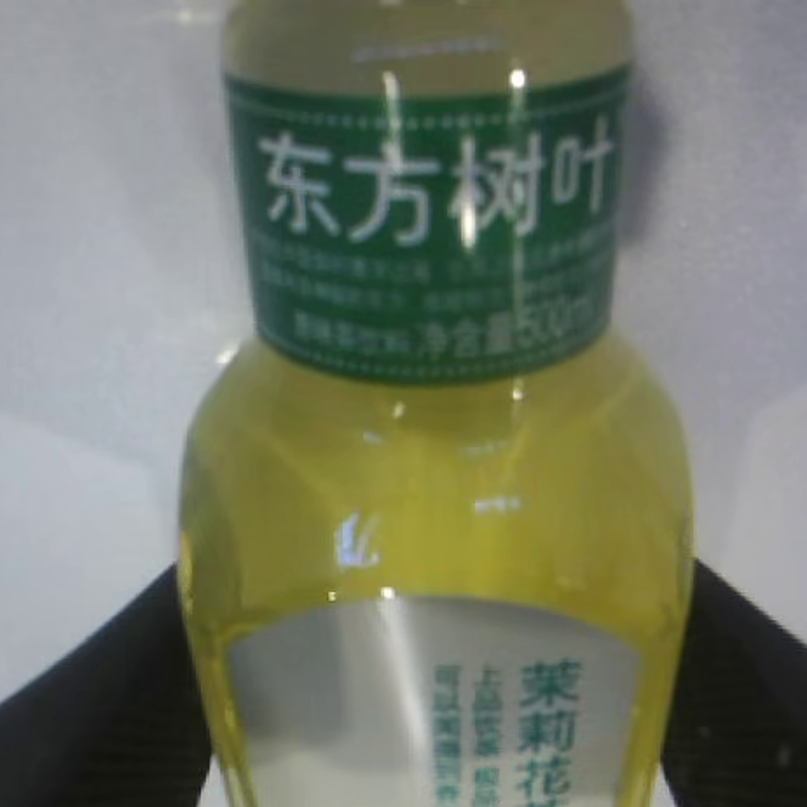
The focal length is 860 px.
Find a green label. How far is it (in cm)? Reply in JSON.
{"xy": [428, 234], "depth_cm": 7.5}
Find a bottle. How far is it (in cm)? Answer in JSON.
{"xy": [437, 559], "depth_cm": 8.5}
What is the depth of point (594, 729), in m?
0.10
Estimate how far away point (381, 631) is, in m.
0.09
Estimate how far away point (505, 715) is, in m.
0.09
